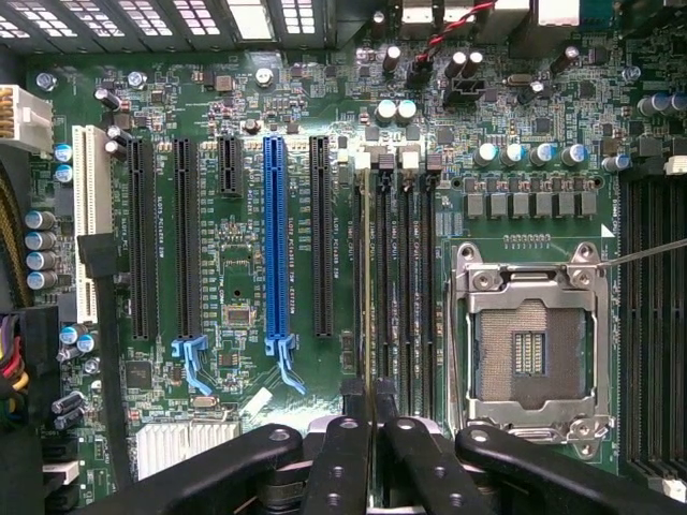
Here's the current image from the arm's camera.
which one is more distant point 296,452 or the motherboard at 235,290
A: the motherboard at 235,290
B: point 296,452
A: the motherboard at 235,290
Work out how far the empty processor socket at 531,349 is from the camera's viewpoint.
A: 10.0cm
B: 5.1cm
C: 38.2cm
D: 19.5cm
D: 19.5cm
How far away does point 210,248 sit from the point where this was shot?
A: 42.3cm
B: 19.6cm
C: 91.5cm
B: 19.6cm
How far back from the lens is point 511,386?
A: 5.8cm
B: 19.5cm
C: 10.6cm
B: 19.5cm
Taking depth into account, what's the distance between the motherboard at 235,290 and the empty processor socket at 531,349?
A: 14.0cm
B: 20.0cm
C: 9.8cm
A: 14.0cm
